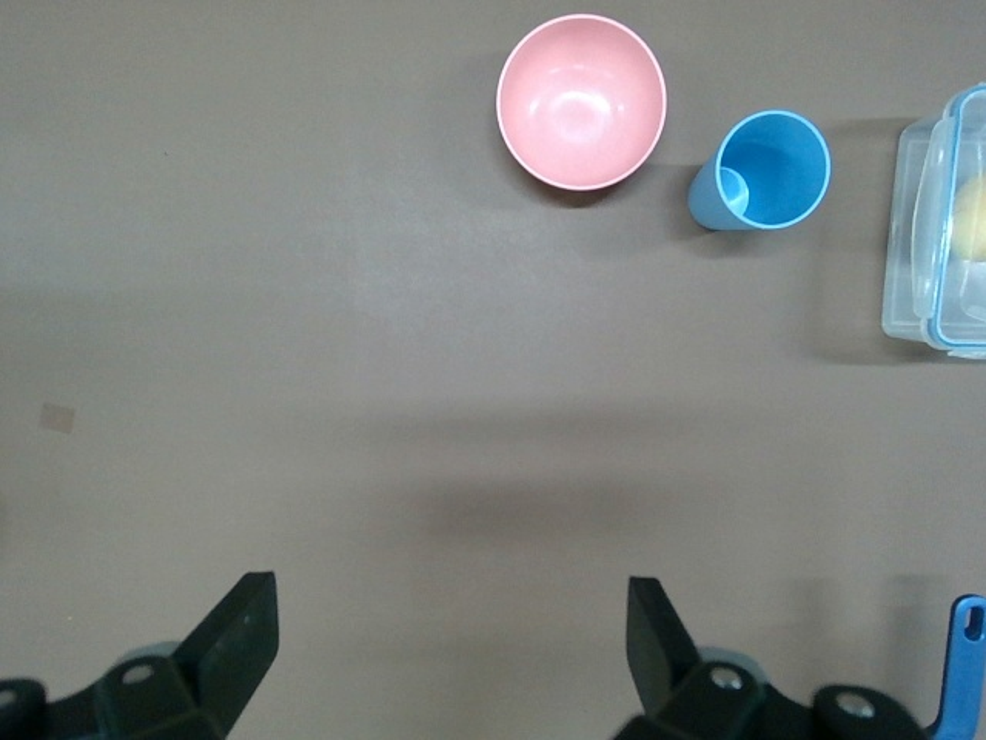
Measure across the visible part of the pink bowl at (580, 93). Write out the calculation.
True span ≈ 13.7 cm
Opposite edges: (496, 102), (664, 102)
Span in pixels = 664 − 496 = 168 px
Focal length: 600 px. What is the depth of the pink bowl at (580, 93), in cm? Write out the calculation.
Depth = focal length × true span / span in pixels = 600 × 13.7 / 168 = 48.9 cm
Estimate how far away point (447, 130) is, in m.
0.526
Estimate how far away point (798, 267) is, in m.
0.539
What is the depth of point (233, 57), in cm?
51.9
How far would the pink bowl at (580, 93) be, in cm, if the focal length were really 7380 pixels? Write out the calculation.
Depth = focal length × true span / span in pixels = 7380 × 13.7 / 168 = 601.8 cm
